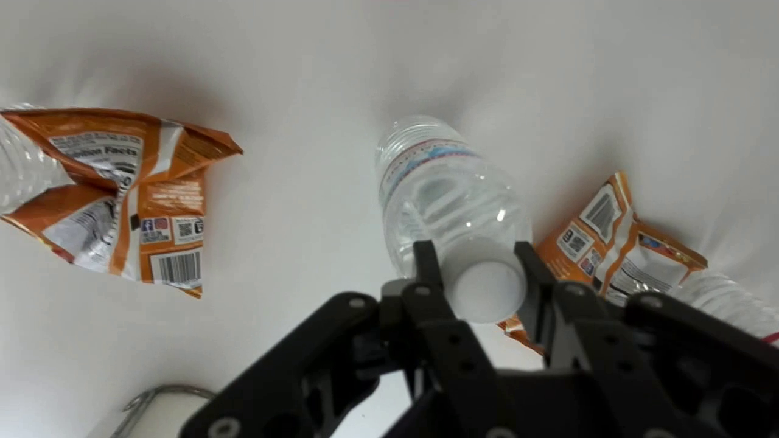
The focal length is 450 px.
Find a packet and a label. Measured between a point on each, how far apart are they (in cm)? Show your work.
Packet: pixel (117, 221), depth ≈ 29.3 cm
Label: pixel (436, 148), depth ≈ 20.4 cm
Offset in the image plane ≈ 20.3 cm
Depth offset = 29.3 - 20.4 = 8.9 cm
Total distance = √(offset in the image plane² + depth offset²) = √(20.3² + 8.9²) = 22.2 cm
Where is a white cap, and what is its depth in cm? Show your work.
Location: (482, 272)
Edges: (478, 237), (490, 322)
Apparent size = √((490 - 478)² + (322 - 237)²) = 86 px
True size ≈ 2.8 cm
Distance from the camera = focal length · true size / apparent size = 450 · 2.8 / 86 = 14.7 cm
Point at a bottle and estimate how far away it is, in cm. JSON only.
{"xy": [447, 195], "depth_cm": 17.6}
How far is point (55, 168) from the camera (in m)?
0.30
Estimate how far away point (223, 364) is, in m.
0.40
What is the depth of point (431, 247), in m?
0.16
